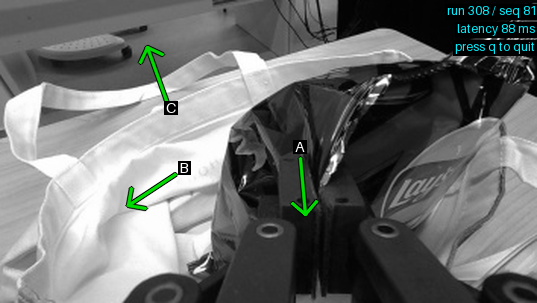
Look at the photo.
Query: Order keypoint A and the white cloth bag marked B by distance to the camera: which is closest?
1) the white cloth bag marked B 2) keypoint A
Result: 2) keypoint A
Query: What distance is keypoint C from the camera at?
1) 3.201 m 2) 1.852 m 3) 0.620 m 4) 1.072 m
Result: 2) 1.852 m
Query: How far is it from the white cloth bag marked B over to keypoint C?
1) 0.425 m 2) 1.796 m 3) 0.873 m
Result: 2) 1.796 m
